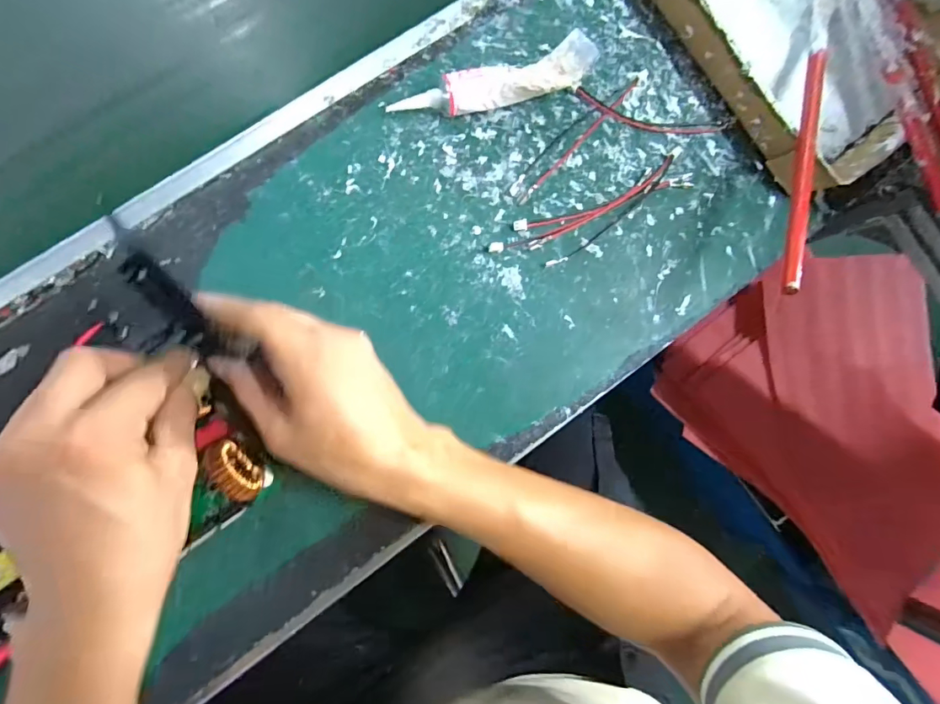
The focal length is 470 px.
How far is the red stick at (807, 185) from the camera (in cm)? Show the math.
Endpoints: (817, 49), (791, 294)
Physical span ≈ 16.2 cm
Apparent span = √((817 - 791)² + (294 - 49)²) = 246 px
Distance from the camera = focal length · physical span / apparent span = 470 · 16.2 / 246 = 31.0 cm
